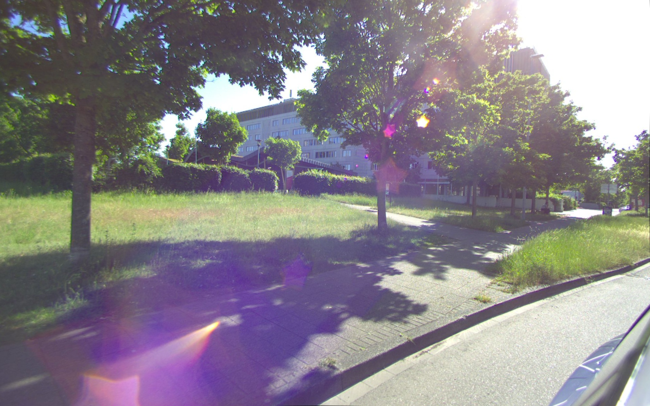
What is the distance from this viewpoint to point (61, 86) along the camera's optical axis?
412 centimetres

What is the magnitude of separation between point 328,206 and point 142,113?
45.3ft

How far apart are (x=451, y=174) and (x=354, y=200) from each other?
10908 mm

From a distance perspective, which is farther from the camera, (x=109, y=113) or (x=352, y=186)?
(x=352, y=186)

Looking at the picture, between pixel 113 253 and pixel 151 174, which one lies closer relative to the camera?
pixel 113 253

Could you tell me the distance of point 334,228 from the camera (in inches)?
458

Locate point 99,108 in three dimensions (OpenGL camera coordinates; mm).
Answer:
(-3590, 1420, -5463)

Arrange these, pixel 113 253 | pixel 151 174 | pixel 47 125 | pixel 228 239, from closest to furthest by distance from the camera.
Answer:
pixel 113 253
pixel 228 239
pixel 151 174
pixel 47 125

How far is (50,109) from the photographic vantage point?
24.8 meters

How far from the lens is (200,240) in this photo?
7.96 meters

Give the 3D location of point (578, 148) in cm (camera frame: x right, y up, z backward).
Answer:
(1944, 366, -2540)

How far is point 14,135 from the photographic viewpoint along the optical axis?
38.1 m

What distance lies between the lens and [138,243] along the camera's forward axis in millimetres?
7284

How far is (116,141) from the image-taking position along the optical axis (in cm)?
2124

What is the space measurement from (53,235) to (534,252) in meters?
10.6

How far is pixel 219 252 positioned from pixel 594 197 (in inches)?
3661

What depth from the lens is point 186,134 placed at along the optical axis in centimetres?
3237

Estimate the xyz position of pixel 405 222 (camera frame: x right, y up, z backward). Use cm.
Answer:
(371, -97, -1470)

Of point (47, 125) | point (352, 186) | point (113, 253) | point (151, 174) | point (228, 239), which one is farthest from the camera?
point (352, 186)

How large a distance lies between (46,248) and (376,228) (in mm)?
8141

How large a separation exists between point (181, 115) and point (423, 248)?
21.3 ft

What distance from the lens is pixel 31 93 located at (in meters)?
5.72

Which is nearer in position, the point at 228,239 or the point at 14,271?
the point at 14,271
